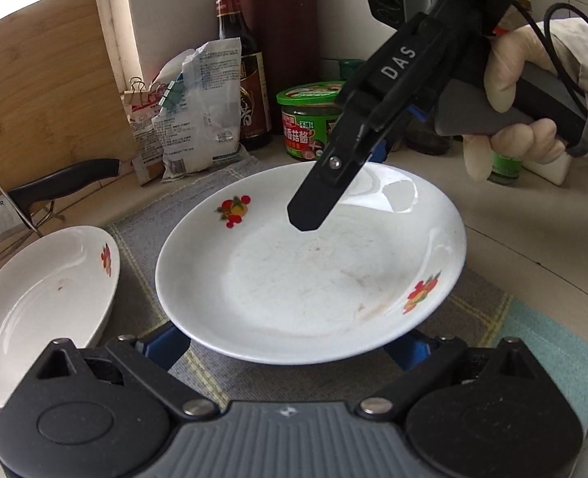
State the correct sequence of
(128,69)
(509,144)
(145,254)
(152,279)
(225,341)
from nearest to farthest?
(225,341) < (509,144) < (152,279) < (145,254) < (128,69)

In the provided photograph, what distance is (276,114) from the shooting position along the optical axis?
0.389 metres

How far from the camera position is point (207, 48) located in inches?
11.27

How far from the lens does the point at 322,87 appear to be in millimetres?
340

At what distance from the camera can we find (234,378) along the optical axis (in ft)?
0.500

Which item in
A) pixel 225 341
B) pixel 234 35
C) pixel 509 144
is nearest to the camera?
pixel 225 341

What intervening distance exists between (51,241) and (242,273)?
203 mm

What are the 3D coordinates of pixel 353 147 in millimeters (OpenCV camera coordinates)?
(23, -35, 112)

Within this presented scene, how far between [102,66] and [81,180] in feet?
0.438

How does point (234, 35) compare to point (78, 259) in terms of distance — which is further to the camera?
point (234, 35)

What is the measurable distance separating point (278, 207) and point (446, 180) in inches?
7.88

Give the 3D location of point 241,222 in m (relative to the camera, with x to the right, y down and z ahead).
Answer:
(-0.036, -0.012, 0.207)

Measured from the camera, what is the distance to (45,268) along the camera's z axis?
8.38 inches

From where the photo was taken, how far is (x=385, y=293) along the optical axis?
6.16 inches

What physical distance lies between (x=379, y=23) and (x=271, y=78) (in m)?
0.168

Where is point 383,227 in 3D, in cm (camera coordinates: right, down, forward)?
(5.9, -0.8, 19.5)

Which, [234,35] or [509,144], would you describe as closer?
[509,144]

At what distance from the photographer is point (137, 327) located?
0.180 meters

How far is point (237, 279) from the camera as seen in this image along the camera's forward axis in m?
0.172

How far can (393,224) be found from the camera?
0.191 metres

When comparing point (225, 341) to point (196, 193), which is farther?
point (196, 193)

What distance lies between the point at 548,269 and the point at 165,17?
1.745 ft

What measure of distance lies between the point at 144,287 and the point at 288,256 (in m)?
0.115
